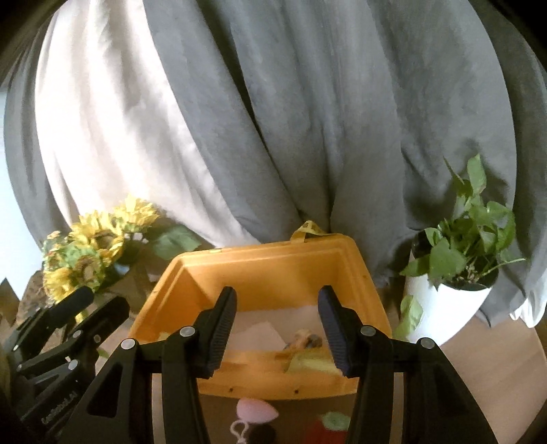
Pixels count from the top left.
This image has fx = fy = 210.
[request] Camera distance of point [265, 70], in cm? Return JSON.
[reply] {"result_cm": 20.7}
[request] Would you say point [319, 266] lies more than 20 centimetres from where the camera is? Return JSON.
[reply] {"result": true}
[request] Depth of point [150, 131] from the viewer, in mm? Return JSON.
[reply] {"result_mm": 282}
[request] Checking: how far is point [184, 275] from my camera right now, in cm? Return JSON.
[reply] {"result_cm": 32.6}
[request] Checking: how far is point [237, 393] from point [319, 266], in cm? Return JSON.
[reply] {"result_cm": 23.2}
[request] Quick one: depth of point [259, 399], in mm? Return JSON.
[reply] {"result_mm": 223}
